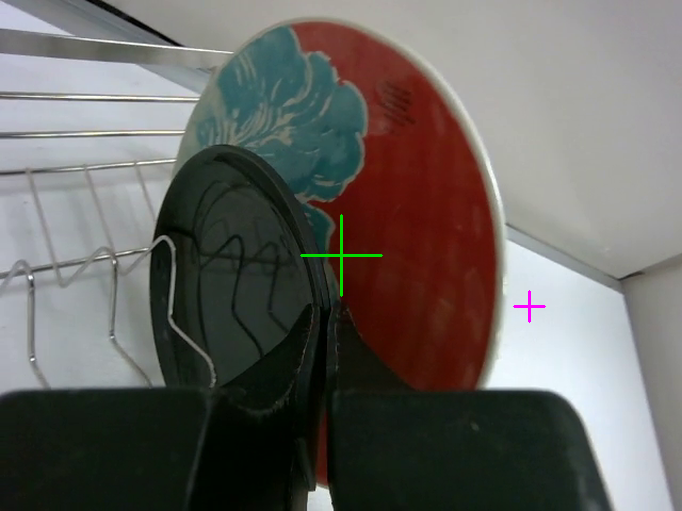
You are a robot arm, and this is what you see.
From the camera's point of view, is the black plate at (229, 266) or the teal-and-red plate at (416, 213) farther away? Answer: Given the teal-and-red plate at (416, 213) and the black plate at (229, 266), the farther one from the lens is the black plate.
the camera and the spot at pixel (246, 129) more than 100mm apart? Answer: Yes.
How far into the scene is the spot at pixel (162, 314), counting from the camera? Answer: The spot at pixel (162, 314) is at a depth of 224mm.
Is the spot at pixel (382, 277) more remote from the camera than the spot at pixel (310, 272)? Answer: Yes.
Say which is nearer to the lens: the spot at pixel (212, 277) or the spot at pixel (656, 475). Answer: Between the spot at pixel (212, 277) and the spot at pixel (656, 475), the one more in the foreground is the spot at pixel (212, 277).
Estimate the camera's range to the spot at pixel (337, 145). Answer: The spot at pixel (337, 145) has a depth from the camera of 185mm.
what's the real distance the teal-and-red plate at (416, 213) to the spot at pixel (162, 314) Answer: The segment joining the teal-and-red plate at (416, 213) and the spot at pixel (162, 314) has a length of 148mm.
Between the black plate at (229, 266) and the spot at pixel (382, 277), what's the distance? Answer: From the black plate at (229, 266) to the spot at pixel (382, 277) it is 68mm.
